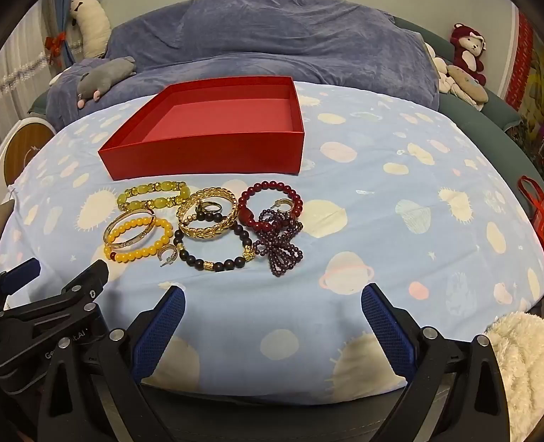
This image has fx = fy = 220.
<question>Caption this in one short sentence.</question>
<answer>Jewellery and a red box sit in front of a robot gripper.</answer>
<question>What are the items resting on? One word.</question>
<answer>Tablecloth</answer>
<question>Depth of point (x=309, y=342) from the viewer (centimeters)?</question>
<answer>12.4</answer>
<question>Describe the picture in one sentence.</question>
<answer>A black robotic gripper reaches toward bracelets, rings and beaded jewellery laid beside an empty red box on a pale blue patterned cloth, with a sofa and plush toys behind.</answer>
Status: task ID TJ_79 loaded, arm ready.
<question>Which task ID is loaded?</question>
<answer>The loaded task ID is TJ_79.</answer>
